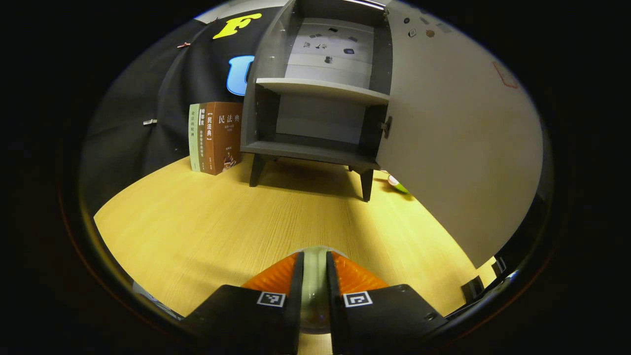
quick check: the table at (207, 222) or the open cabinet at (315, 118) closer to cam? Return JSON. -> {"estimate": "table"}
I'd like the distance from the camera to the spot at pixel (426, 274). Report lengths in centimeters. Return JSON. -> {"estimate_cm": 20.2}
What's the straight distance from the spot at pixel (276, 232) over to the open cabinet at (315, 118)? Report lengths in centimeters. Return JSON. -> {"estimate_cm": 47.5}
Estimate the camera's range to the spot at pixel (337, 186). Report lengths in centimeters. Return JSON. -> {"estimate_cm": 51.3}
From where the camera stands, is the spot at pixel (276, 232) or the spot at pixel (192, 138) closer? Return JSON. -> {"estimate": "spot at pixel (276, 232)"}
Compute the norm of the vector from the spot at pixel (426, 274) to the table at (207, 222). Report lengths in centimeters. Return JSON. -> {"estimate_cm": 47.5}
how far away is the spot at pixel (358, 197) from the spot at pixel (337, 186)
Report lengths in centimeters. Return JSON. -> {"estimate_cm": 8.7}
